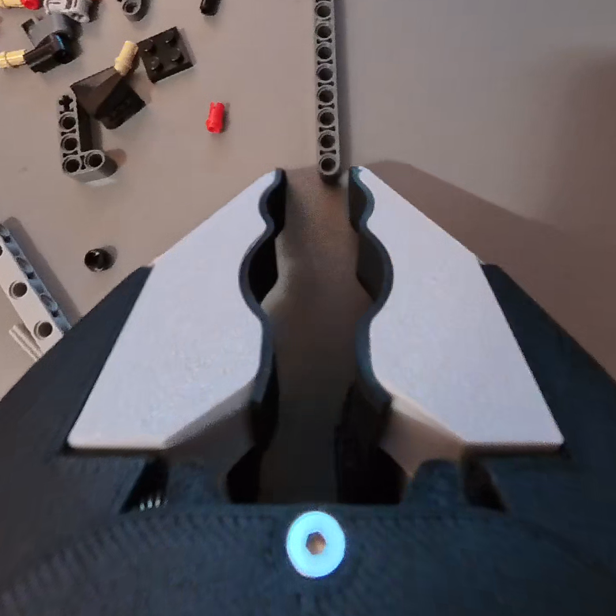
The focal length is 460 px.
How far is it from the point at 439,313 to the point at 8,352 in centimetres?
14.3

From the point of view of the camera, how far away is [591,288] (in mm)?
139

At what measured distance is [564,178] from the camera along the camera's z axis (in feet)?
0.463

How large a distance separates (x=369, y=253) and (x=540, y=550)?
2.40 inches

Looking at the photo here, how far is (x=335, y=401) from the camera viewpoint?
0.147m

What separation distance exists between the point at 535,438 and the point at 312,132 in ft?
0.386

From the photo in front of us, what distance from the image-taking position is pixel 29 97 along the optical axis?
0.533ft

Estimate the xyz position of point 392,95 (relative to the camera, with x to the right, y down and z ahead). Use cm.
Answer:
(2.9, -7.3, 14.8)

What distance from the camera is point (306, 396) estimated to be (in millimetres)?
148

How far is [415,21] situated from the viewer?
147mm

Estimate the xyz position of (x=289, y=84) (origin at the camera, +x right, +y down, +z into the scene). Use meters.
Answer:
(-0.006, -0.079, 0.152)

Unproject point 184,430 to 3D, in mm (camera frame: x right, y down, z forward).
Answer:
(-17, 16, 69)

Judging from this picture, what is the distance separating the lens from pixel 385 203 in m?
0.111

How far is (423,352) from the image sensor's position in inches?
3.07

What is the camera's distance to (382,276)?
3.79 inches
